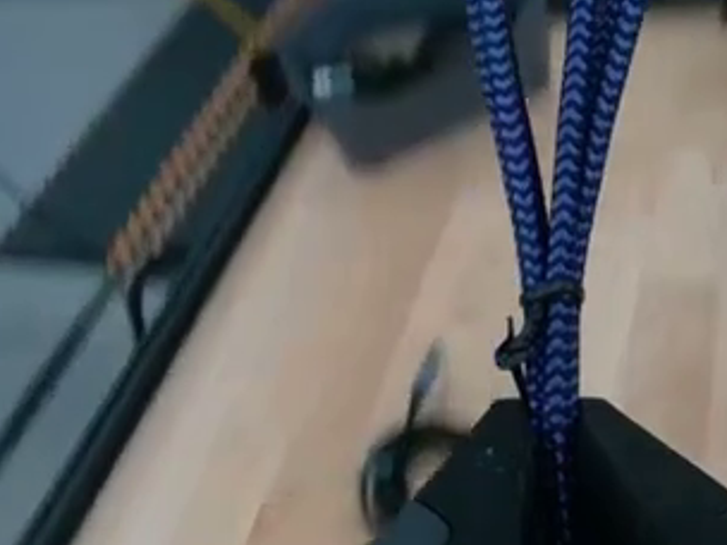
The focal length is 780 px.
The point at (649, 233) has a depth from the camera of 47.4 cm.
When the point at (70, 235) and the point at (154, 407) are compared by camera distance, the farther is the point at (70, 235).
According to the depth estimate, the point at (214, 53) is 257.7 cm from the camera.
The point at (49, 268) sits 215.0 cm from the camera.
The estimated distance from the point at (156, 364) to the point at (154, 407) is 2.9 cm.
